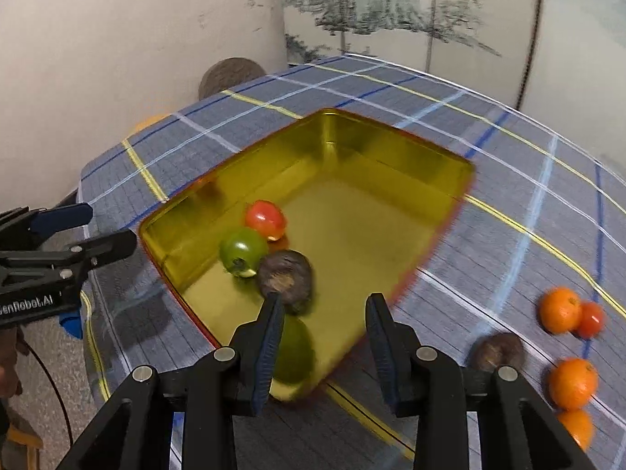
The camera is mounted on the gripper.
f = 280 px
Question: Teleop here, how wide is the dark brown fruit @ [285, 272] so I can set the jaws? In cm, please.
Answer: It measures about 3.7 centimeters.

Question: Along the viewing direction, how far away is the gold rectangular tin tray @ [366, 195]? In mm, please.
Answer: 264 millimeters.

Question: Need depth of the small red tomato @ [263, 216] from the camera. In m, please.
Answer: Roughly 0.215 meters.

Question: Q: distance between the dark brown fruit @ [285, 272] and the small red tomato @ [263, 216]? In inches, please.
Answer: It comes to 2.2 inches.

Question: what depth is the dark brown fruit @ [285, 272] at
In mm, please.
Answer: Roughly 181 millimeters.

